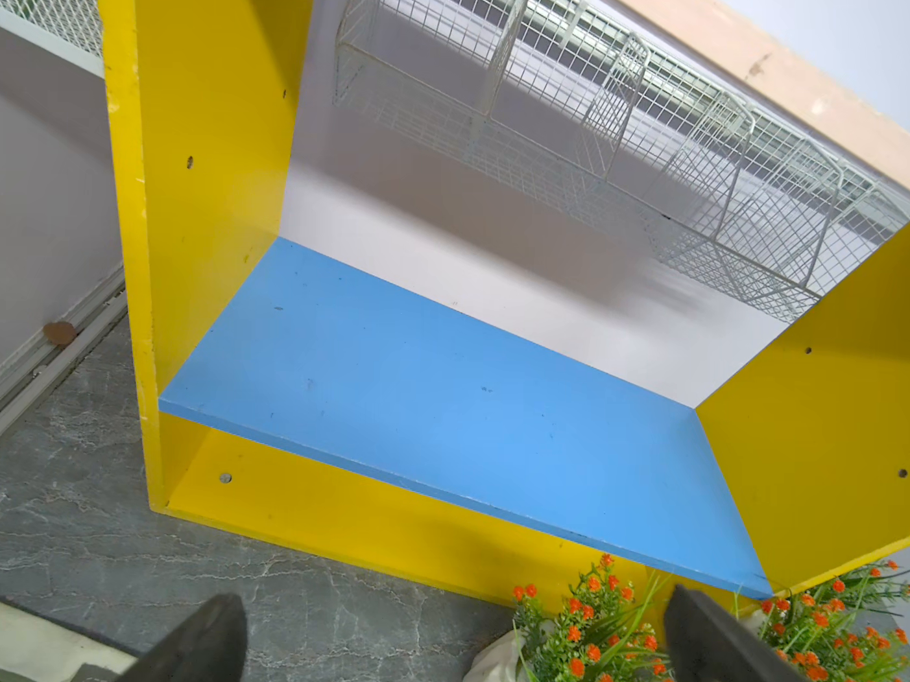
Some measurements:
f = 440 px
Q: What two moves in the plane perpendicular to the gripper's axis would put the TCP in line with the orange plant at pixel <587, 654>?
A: Right 3.4 in, down 6.8 in
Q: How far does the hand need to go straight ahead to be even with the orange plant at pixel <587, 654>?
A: 3.9 in
